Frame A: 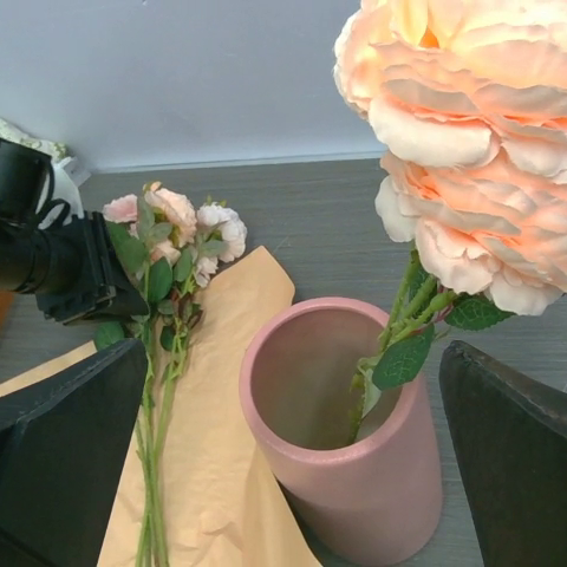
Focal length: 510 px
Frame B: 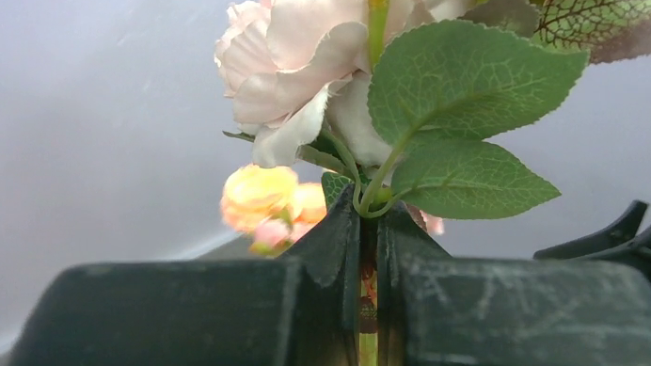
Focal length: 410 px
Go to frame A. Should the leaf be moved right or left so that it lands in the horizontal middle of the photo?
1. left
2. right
1.
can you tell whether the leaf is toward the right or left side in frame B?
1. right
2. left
1.
